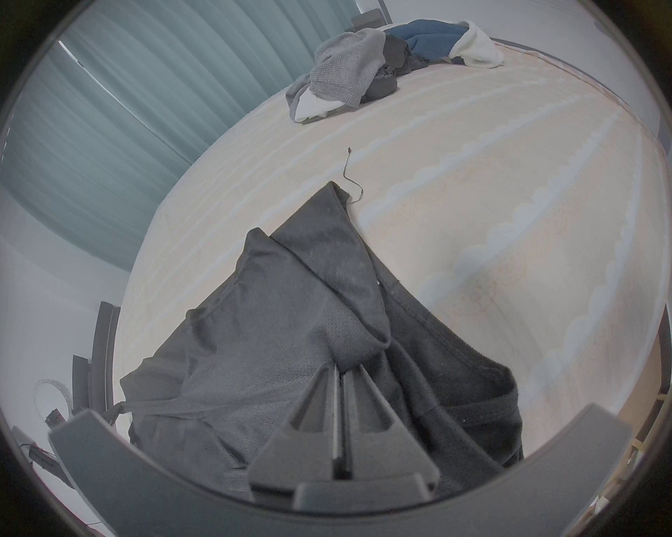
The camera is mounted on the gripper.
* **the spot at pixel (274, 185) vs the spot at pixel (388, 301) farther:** The spot at pixel (274, 185).
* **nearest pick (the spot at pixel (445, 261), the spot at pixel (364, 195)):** The spot at pixel (445, 261).
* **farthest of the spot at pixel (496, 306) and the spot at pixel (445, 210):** The spot at pixel (445, 210).
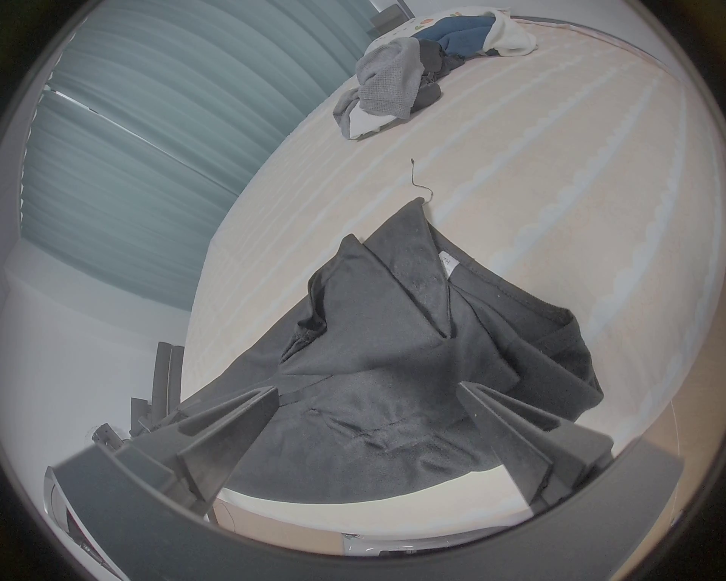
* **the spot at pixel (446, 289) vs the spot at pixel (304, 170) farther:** The spot at pixel (304, 170).
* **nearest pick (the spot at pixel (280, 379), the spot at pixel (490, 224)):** The spot at pixel (490, 224).
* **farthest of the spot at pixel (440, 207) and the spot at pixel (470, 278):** The spot at pixel (440, 207).
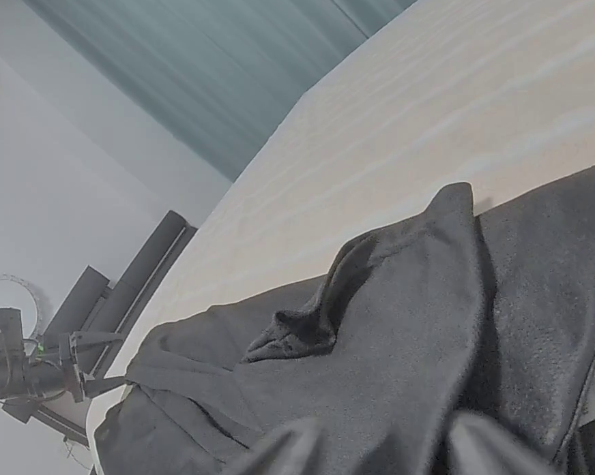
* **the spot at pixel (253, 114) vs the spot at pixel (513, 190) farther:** The spot at pixel (253, 114).
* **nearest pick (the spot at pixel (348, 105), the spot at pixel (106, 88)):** The spot at pixel (348, 105).
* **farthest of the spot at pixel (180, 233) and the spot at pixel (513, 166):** The spot at pixel (180, 233).
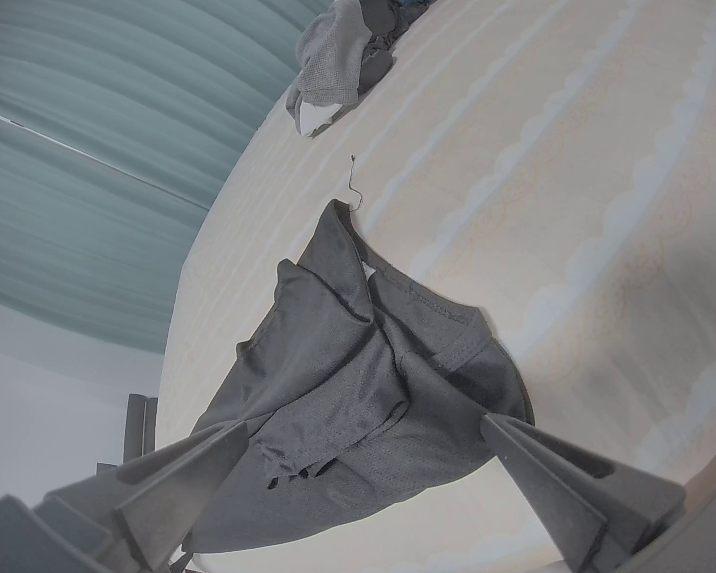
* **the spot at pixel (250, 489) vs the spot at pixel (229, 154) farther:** The spot at pixel (229, 154).
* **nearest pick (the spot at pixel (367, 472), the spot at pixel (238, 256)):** The spot at pixel (367, 472).
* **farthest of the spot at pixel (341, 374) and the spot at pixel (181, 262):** The spot at pixel (181, 262).
